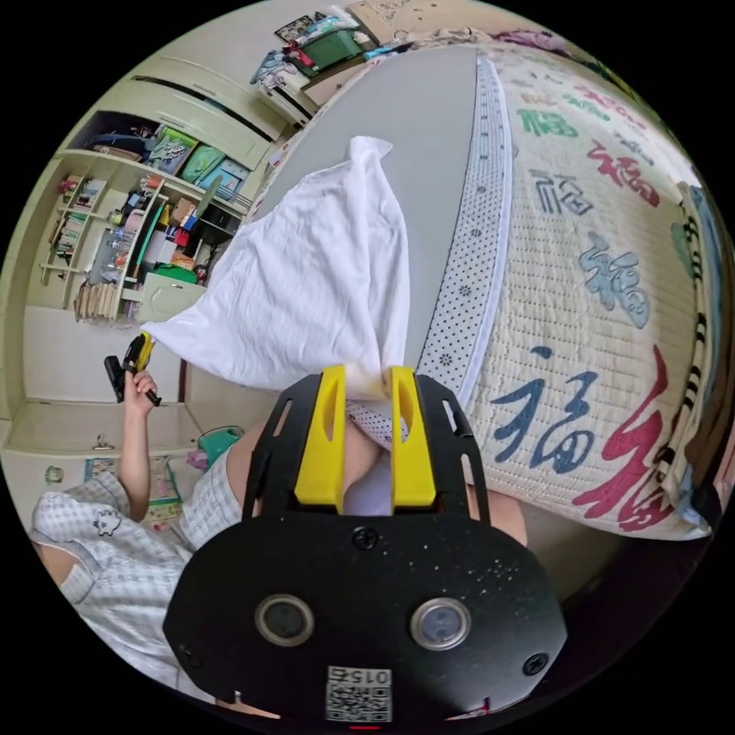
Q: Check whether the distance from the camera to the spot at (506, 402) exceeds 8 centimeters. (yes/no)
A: yes
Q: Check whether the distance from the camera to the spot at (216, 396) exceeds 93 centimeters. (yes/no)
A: yes
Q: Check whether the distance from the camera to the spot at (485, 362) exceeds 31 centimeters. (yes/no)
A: no
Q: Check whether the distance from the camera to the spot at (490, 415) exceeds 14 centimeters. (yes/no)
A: yes
